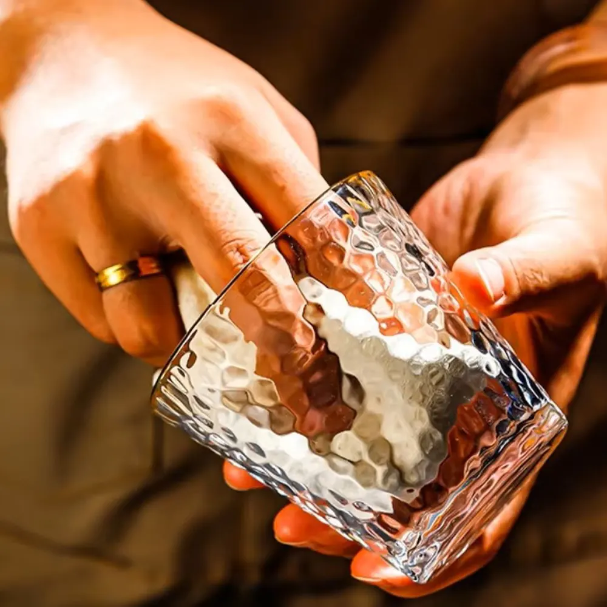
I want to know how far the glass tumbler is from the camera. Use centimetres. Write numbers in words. twenty-nine centimetres
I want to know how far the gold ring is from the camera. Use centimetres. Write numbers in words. thirty-five centimetres
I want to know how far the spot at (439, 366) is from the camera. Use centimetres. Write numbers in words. thirty centimetres
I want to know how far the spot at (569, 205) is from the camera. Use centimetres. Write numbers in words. forty centimetres
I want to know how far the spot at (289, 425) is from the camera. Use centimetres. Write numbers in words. thirty centimetres
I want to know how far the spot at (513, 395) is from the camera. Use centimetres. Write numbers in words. thirty-two centimetres
